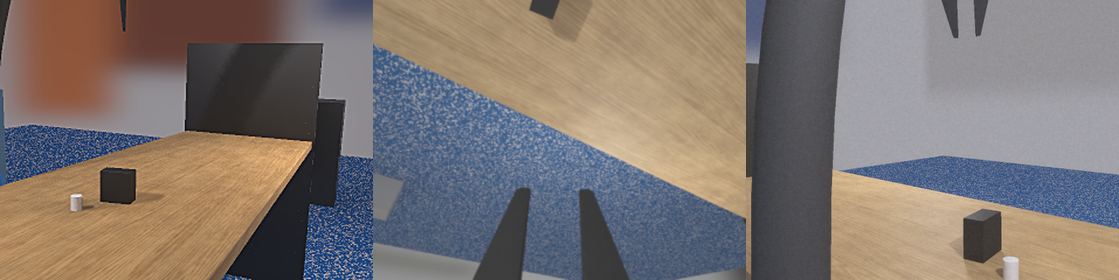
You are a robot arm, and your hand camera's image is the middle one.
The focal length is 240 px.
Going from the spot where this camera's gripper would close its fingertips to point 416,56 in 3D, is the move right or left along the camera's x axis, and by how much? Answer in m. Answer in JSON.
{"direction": "left", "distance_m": 0.264}

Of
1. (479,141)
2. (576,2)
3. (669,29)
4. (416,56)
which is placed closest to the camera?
(576,2)

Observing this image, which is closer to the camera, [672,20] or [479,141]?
[672,20]

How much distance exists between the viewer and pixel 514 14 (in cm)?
39.0

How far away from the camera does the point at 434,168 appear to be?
1.959 meters

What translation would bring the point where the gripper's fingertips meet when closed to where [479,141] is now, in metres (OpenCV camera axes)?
(-0.548, -0.015, 1.544)

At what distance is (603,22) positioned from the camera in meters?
0.393

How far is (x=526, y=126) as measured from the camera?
154.2cm

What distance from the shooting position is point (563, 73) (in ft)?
1.539

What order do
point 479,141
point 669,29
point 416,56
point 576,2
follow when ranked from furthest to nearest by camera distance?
point 479,141
point 416,56
point 669,29
point 576,2

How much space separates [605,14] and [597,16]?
0.50 inches

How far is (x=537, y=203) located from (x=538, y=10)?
2.184 meters

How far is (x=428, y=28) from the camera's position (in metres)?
0.414

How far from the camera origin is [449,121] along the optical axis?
1.542 m

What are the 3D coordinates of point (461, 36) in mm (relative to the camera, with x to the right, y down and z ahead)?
(-170, -179, 422)

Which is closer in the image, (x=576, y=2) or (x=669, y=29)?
(x=576, y=2)

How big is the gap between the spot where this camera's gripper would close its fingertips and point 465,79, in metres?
0.429

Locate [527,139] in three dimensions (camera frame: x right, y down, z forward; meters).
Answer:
(-0.214, -0.002, 1.639)

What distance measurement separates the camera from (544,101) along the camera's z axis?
52.5 cm

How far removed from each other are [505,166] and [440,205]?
3.582ft

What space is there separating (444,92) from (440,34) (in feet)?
3.410

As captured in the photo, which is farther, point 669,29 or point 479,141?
point 479,141

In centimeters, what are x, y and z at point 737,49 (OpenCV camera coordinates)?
(30.6, -15.5, 41.9)

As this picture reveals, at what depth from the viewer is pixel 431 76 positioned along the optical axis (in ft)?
4.212

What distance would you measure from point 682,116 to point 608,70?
21.4 centimetres

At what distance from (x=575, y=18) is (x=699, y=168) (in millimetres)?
545
